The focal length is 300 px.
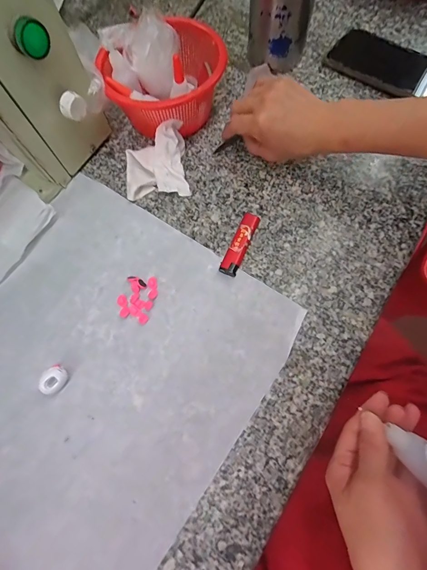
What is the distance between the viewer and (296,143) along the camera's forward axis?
1.047ft

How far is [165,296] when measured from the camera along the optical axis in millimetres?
320

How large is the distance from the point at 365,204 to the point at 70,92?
13.42 inches

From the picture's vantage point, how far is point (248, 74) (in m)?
0.430

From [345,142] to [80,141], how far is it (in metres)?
0.302

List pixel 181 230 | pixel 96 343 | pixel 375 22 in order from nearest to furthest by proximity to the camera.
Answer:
pixel 96 343
pixel 181 230
pixel 375 22

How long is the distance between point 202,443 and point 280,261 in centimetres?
19.6

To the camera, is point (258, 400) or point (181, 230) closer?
point (258, 400)

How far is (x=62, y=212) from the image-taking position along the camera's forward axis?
0.361m

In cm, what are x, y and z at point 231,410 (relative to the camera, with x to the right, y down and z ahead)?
(1.7, 11.5, 27.8)

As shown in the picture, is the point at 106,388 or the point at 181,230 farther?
the point at 181,230

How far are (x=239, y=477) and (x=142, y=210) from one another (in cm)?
29.2

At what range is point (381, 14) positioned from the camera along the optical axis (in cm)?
46.2

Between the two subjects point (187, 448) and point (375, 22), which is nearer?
point (187, 448)

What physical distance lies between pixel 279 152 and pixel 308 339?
0.678ft

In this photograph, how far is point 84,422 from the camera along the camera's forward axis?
0.277 metres

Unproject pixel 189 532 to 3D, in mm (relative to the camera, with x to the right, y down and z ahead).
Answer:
(-20, 203, 247)

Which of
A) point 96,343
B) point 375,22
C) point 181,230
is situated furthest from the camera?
point 375,22

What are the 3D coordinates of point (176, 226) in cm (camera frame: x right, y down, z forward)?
(-4.4, -6.8, 35.1)

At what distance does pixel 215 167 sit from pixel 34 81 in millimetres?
201

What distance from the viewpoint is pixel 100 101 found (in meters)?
0.339

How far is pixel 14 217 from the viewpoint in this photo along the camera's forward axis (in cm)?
34.4

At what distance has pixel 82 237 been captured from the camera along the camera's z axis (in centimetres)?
35.0
